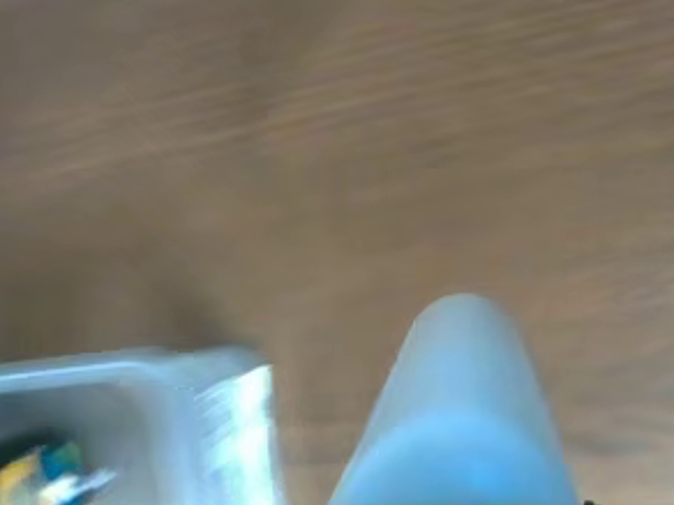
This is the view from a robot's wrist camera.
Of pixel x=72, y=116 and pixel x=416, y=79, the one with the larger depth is pixel x=72, y=116.
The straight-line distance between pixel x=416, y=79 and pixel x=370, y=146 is 1.5 inches.
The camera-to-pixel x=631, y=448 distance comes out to 12.8 inches.
